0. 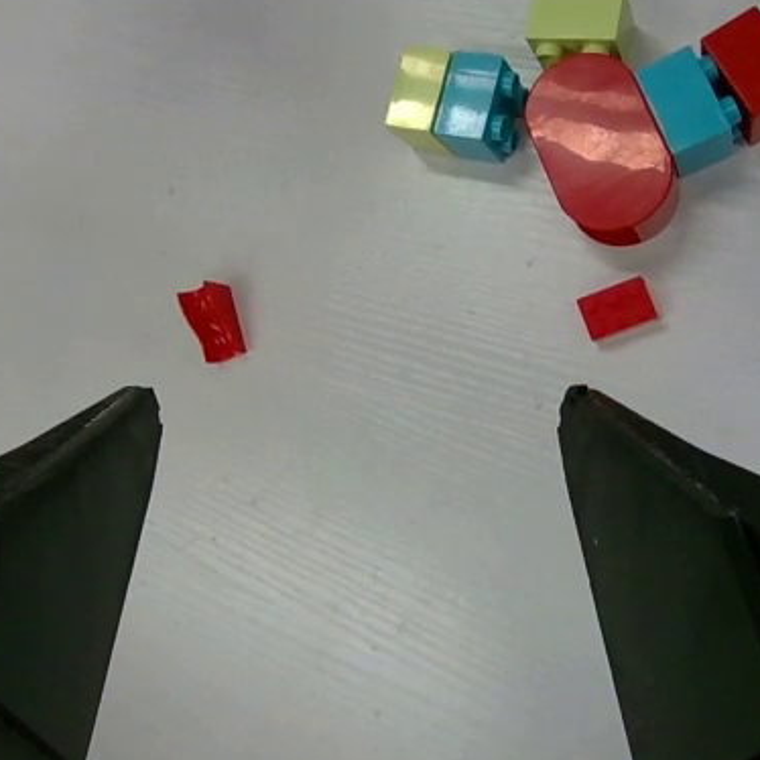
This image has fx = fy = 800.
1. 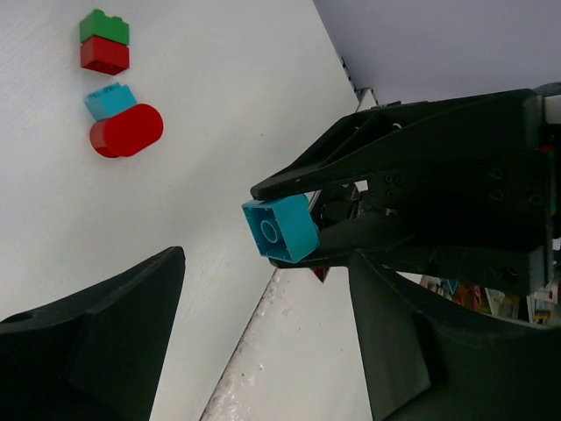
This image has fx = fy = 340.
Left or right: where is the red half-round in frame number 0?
right
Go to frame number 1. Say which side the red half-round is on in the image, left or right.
left
